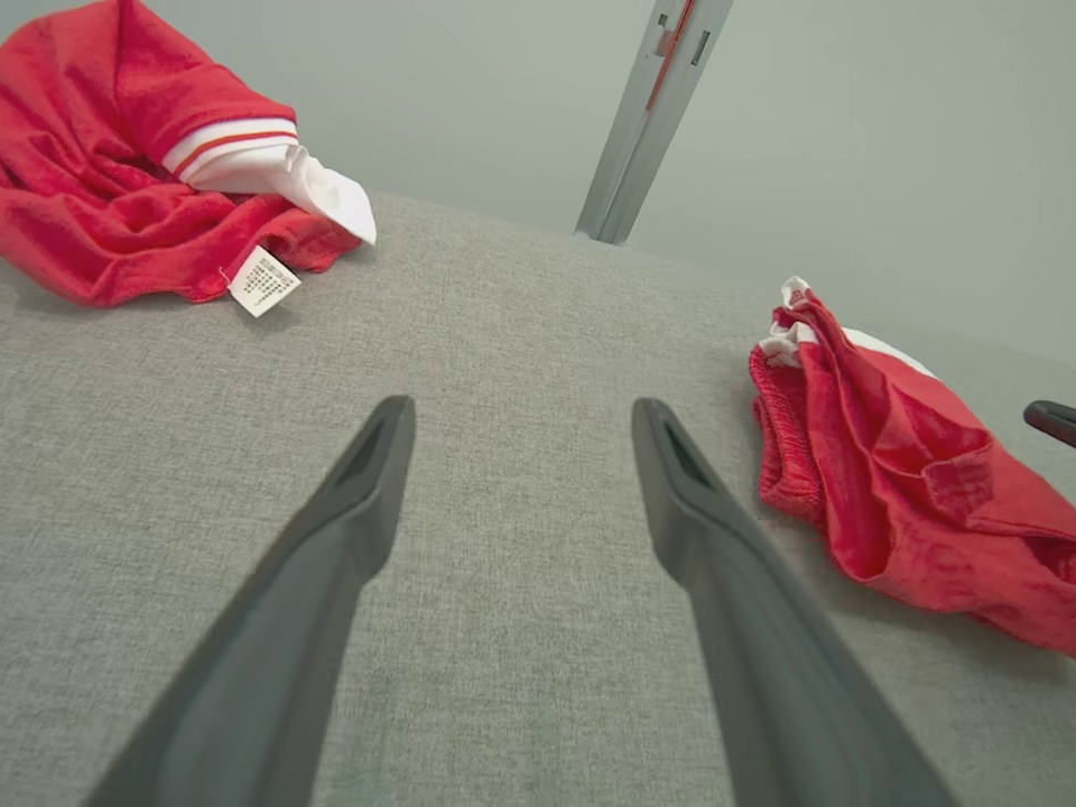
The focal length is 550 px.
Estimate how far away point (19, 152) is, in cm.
23.6
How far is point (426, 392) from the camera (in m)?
0.249
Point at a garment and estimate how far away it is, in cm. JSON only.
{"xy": [952, 530], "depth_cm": 20.8}
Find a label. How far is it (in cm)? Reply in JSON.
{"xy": [265, 281], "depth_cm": 24.6}
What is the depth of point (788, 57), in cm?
60.6
